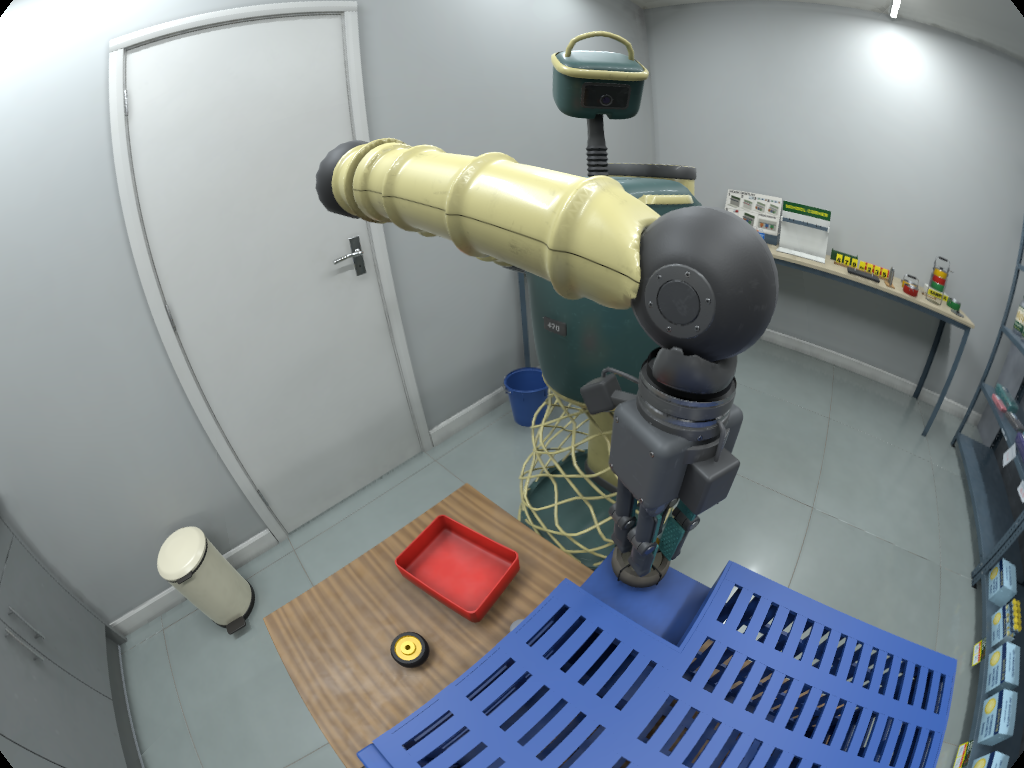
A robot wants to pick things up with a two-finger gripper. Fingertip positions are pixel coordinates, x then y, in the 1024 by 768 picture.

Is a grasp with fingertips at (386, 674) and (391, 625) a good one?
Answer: No

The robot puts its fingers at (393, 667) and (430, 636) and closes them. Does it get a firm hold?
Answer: Yes

